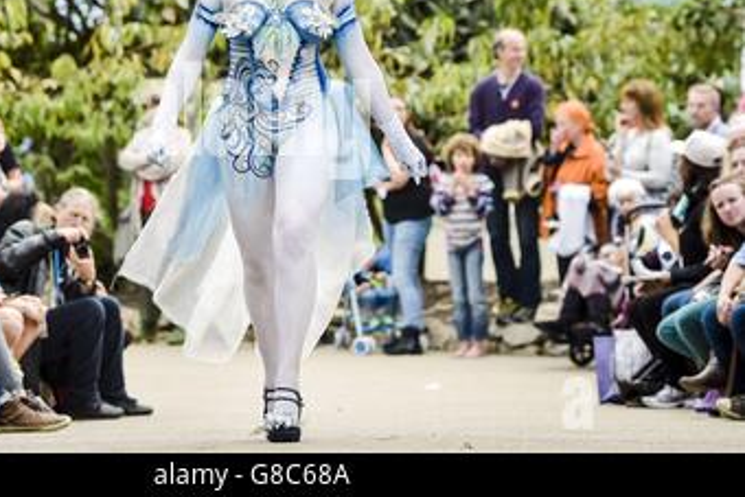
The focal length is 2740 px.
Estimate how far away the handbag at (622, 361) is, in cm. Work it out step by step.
Edge pixels: (615, 329), (615, 400)
Physical size ≈ 34.3 cm
Size in pixels = 400 - 329 = 71 px
Distance = focal length × physical size / size in pixels = 2740 × 34.3 / 71 = 1323.7 cm
